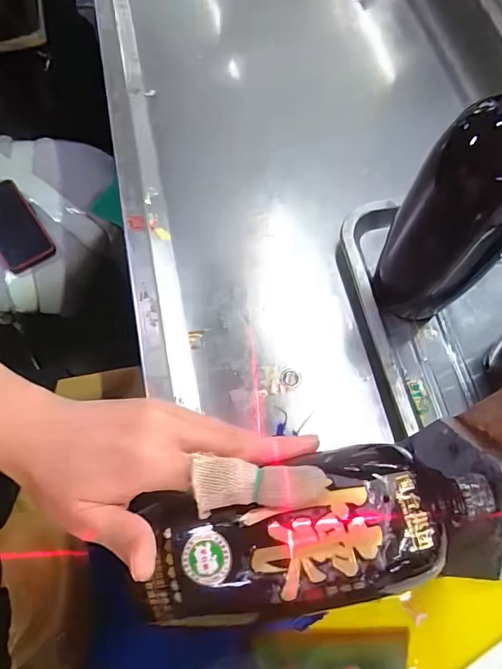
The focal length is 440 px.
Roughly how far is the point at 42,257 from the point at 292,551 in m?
0.680

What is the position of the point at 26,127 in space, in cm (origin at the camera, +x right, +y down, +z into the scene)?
(-48.4, -43.5, 100.8)

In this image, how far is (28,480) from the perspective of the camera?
0.757 ft

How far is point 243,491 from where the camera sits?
0.213 meters

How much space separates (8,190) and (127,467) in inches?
29.23

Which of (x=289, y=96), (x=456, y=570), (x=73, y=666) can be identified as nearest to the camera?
(x=456, y=570)

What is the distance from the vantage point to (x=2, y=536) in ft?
1.068

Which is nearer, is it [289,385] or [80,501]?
[80,501]

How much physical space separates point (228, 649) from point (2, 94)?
1.081m

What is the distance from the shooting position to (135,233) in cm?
45.0

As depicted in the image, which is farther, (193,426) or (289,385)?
(289,385)

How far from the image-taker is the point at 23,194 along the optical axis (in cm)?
80.8

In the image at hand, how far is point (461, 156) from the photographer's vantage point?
0.307 metres

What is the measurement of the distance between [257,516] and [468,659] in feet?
0.692

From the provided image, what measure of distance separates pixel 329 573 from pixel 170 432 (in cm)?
10.9

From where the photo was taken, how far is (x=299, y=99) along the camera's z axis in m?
1.136

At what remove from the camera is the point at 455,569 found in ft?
0.913

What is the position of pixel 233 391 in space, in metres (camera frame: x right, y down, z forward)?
(-0.015, 0.052, 0.378)

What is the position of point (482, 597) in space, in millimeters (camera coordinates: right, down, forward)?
(172, 197, 302)

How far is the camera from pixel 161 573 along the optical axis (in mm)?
215

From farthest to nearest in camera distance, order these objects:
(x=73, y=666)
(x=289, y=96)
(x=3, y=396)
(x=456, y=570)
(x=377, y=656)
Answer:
1. (x=289, y=96)
2. (x=73, y=666)
3. (x=456, y=570)
4. (x=3, y=396)
5. (x=377, y=656)

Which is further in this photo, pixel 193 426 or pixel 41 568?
pixel 41 568

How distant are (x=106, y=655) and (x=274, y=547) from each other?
142mm
